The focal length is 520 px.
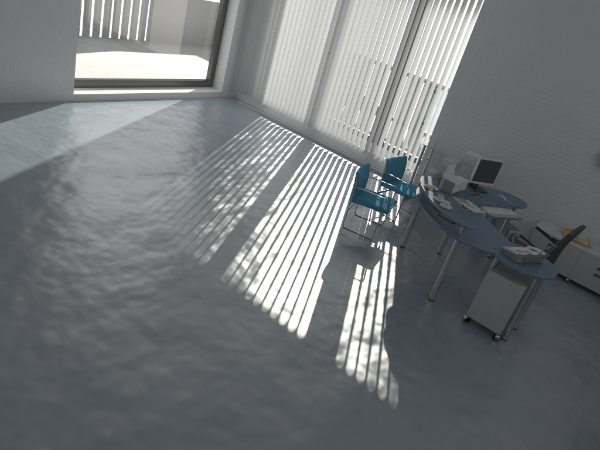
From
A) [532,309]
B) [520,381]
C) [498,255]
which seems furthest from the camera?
[532,309]

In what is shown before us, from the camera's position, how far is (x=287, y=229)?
5803mm

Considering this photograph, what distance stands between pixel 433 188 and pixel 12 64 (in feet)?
18.2

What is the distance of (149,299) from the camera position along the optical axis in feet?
13.6

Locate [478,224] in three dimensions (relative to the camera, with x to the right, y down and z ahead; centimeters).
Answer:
(184, -1, 536)

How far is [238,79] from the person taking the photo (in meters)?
9.83

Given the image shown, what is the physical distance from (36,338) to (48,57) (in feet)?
16.3

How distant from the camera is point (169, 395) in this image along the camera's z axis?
132 inches

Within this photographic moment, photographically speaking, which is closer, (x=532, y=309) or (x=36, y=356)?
(x=36, y=356)

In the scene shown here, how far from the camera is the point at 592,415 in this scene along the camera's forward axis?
431 centimetres

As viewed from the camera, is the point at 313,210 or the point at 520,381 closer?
the point at 520,381

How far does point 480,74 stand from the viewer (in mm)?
7102

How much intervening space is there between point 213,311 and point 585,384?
339 cm

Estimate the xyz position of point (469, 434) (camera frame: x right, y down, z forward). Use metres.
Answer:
(1.22, 1.51, 3.74)

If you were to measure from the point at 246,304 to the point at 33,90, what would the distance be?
16.0 feet

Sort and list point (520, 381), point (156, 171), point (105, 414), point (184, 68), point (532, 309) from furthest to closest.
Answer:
point (184, 68), point (156, 171), point (532, 309), point (520, 381), point (105, 414)

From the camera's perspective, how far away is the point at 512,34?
6758 mm

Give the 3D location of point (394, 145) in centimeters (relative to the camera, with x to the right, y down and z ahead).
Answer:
(150, -127, 830)

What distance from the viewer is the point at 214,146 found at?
7495 millimetres

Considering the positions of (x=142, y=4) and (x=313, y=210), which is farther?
(x=142, y=4)

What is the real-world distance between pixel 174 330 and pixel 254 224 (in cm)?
204

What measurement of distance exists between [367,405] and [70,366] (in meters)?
2.04

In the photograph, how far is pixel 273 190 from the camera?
667 cm
